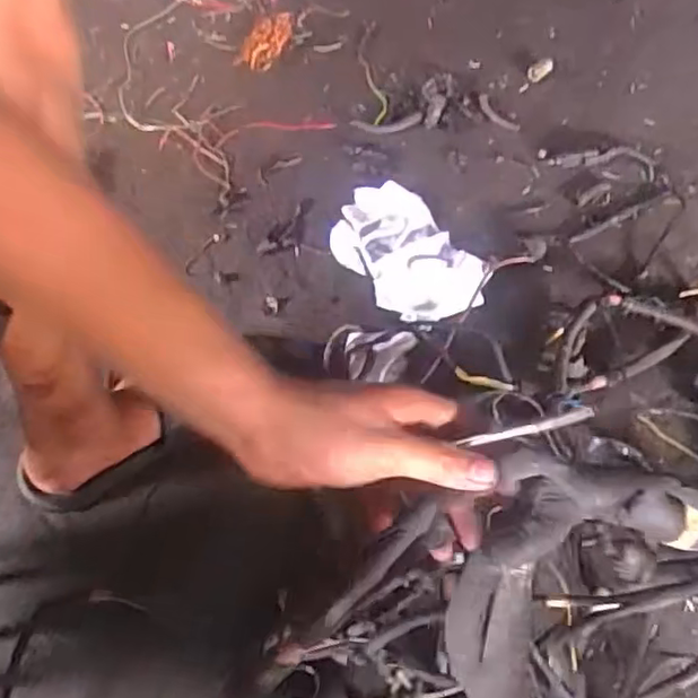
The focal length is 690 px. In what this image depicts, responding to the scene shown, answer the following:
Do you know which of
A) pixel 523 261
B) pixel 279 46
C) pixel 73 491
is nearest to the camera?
pixel 73 491

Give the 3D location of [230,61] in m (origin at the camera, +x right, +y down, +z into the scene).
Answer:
(-0.185, -0.451, 1.078)

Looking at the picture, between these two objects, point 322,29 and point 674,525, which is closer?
point 674,525

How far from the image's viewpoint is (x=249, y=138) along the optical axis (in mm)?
1001

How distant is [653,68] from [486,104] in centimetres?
26.7

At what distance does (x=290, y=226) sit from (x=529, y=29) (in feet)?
1.726

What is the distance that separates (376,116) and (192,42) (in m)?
0.340

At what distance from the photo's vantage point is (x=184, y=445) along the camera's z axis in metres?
0.786

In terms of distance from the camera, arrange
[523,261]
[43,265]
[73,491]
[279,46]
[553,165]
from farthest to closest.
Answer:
1. [279,46]
2. [553,165]
3. [523,261]
4. [73,491]
5. [43,265]

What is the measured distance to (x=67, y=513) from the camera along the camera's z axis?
76.1 centimetres

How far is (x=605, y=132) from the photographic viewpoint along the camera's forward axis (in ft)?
3.249

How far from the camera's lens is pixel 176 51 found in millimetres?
1104

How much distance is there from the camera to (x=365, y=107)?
1.018m

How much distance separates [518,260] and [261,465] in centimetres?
57.6

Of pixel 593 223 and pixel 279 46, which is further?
pixel 279 46

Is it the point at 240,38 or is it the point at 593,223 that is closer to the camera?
the point at 593,223

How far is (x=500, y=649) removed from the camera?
36.9 centimetres

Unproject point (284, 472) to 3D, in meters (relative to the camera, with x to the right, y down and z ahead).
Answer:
(-0.034, 0.065, 0.363)

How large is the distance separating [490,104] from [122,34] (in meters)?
0.607

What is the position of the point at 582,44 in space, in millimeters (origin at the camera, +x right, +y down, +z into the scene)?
(368, -480, 1085)

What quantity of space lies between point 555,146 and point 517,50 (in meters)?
0.206

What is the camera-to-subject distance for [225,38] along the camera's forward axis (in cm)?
109.4

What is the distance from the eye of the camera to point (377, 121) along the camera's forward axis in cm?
100.6
